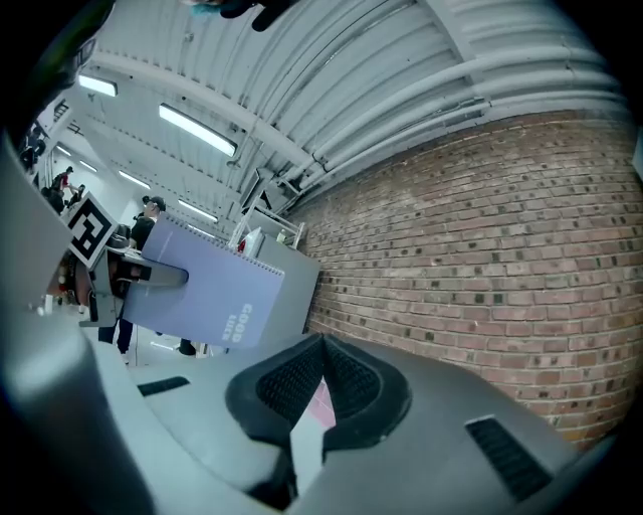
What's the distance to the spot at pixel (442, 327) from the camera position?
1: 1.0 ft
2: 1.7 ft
2: 1.7 ft
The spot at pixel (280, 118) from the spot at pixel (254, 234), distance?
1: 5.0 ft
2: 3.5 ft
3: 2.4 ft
1: 5.0 ft
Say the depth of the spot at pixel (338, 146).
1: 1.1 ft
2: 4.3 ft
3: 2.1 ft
2: 4.3 ft
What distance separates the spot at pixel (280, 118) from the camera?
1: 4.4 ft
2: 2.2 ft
1: 4.4 ft
